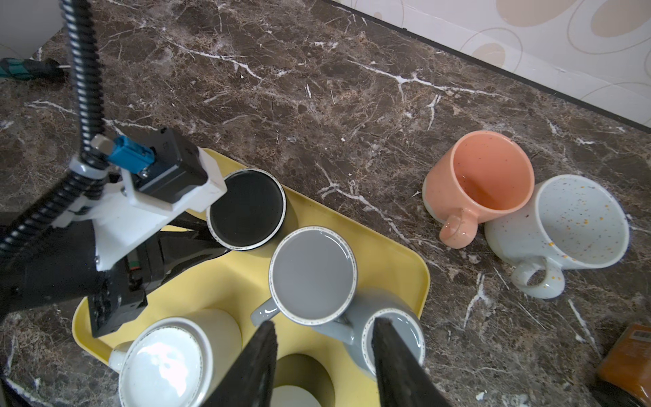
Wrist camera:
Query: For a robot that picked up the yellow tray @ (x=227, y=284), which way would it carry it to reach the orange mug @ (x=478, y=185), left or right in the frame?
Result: right
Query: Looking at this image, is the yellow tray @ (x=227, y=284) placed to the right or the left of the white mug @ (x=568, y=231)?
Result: left
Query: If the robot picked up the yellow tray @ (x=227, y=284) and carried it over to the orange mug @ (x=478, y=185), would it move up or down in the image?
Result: up
